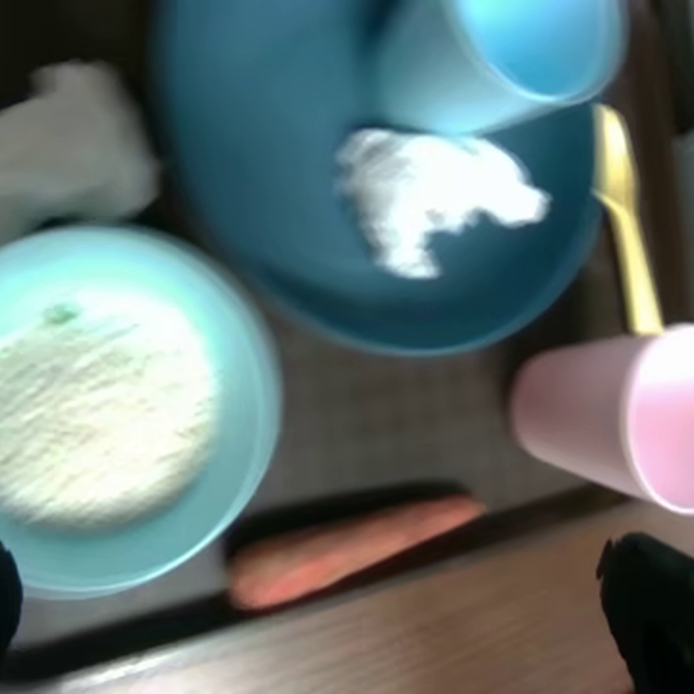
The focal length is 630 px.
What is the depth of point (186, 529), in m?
0.23
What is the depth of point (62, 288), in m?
0.24
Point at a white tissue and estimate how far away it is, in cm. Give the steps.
Location: (427, 182)
Endpoints: (360, 224), (498, 149)
Size in the image = √((498 − 360)² + (224 − 149)²) = 157 px
Real size ≈ 6.8 cm
Depth = focal length × real size / size in the image = 630 × 6.8 / 157 = 27.3 cm
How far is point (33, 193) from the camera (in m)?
0.21
